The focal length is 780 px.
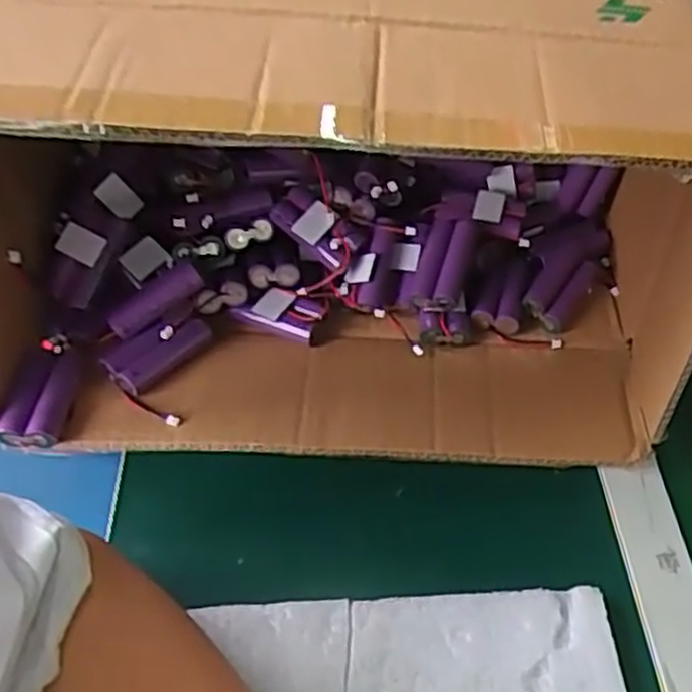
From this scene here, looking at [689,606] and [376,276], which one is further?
[376,276]

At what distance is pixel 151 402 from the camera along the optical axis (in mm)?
527

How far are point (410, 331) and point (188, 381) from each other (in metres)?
0.159

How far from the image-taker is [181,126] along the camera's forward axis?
346 millimetres

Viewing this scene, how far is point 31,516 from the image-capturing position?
0.363 meters

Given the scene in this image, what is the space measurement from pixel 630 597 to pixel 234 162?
391mm

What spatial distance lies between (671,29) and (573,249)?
0.679 ft

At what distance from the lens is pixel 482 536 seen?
0.447m

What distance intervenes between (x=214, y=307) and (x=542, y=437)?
24.4cm

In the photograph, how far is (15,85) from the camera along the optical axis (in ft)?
1.214

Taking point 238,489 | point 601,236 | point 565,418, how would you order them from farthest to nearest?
point 601,236 → point 565,418 → point 238,489

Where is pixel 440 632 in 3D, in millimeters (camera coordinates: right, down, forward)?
(51, 153, 405)

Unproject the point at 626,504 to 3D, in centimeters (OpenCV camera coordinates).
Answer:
(17.6, 10.0, 46.8)

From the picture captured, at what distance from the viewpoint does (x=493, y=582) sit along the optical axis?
424 mm

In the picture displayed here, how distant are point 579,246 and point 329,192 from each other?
0.652 ft

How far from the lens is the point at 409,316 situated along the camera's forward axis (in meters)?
0.569

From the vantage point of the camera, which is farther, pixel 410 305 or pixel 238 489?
pixel 410 305

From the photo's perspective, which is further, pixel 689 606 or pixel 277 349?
pixel 277 349

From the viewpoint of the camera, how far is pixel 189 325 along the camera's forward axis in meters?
0.535

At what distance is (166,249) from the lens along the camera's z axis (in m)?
0.571

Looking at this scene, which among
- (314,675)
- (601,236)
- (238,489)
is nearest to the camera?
(314,675)

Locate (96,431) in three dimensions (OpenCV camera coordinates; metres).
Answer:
(-0.152, 0.055, 0.510)

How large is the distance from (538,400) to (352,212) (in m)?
0.188
